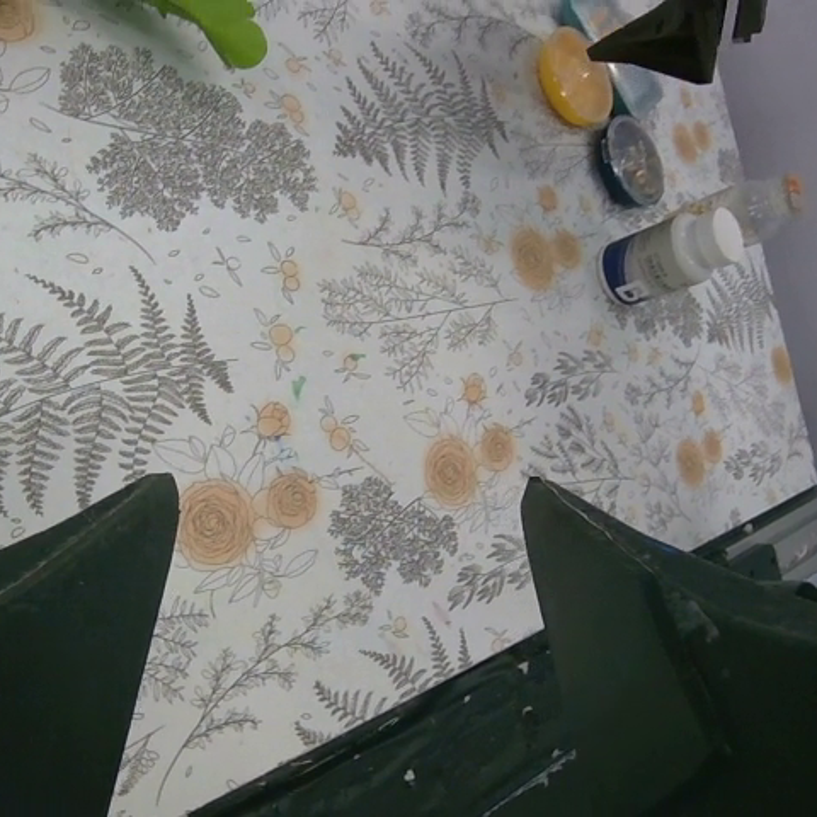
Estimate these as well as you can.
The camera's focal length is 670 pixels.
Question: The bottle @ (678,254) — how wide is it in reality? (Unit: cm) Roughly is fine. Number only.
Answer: 5

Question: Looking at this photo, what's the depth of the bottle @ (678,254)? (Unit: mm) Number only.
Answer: 450

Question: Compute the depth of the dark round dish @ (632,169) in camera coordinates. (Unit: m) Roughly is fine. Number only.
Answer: 0.53

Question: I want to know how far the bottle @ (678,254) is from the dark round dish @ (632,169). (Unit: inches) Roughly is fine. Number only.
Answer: 5

